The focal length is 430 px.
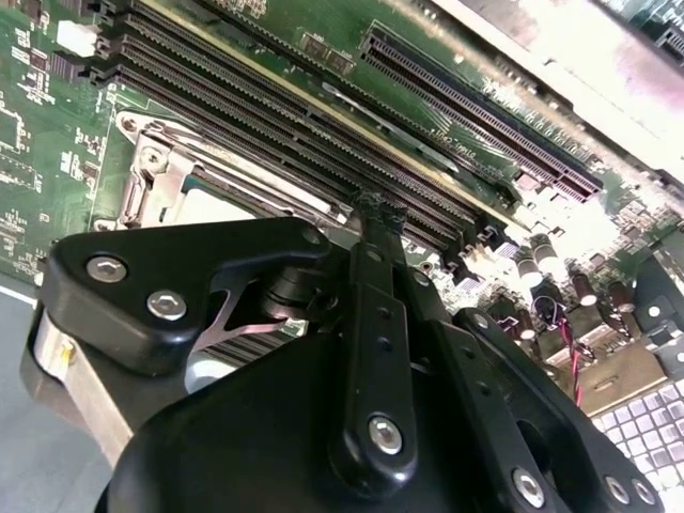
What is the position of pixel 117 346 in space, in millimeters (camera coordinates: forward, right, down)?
(69, -36, 15)

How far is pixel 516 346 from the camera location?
0.372ft

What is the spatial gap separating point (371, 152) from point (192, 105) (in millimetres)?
61

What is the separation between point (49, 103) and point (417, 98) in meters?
0.128

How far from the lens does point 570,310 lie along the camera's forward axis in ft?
0.605

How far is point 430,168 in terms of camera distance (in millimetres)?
139

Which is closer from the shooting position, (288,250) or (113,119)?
(288,250)

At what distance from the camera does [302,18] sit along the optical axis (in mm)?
123

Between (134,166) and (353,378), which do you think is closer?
(353,378)

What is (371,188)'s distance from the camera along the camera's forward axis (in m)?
0.153

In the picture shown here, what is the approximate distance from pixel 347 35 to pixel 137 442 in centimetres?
11.7

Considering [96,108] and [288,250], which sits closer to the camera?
[288,250]

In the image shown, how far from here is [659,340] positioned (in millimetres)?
156

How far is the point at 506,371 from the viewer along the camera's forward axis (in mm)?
103

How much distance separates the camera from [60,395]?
0.079 meters

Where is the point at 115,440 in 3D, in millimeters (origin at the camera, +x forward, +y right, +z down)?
(65, -35, 29)

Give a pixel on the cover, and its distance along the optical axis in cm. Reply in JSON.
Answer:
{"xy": [151, 176], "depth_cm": 16.0}

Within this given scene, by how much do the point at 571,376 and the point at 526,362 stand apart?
0.102m
